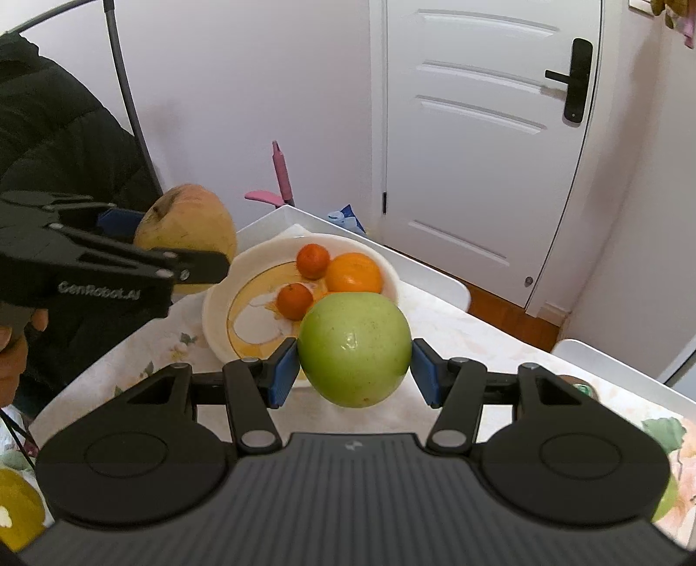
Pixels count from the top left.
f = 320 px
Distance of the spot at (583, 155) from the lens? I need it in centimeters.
79 cm
